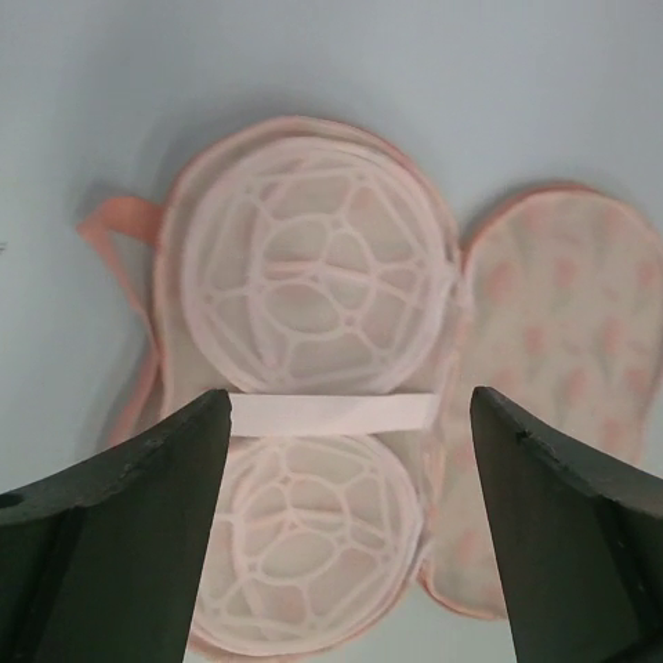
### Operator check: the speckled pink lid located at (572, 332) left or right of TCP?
right

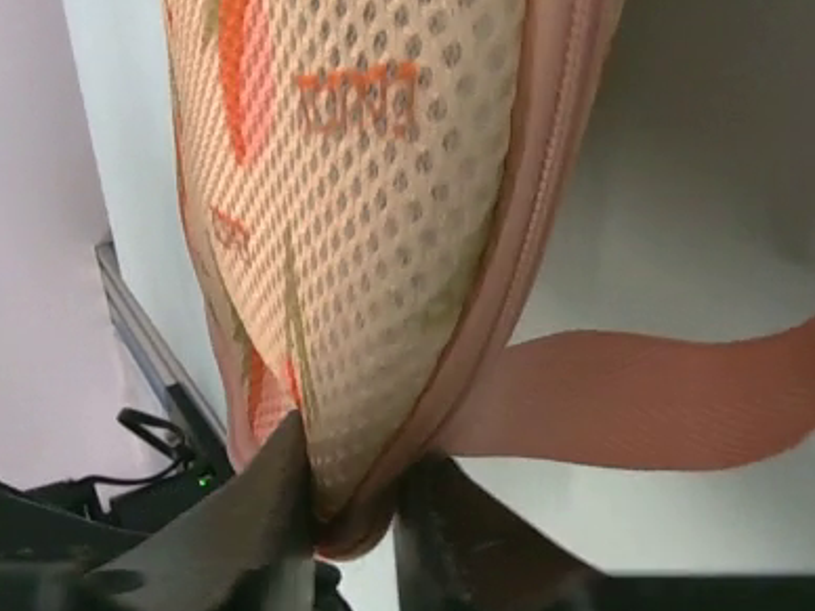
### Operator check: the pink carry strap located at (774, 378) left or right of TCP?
right

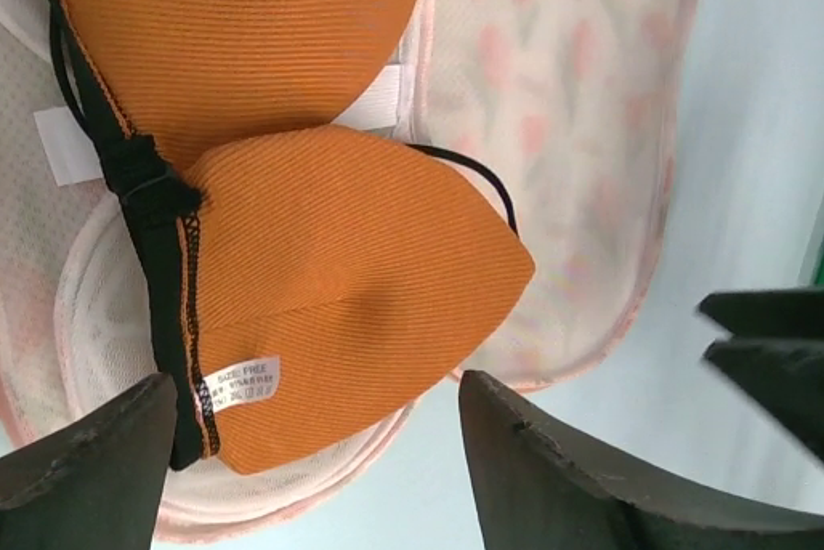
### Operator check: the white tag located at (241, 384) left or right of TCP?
left

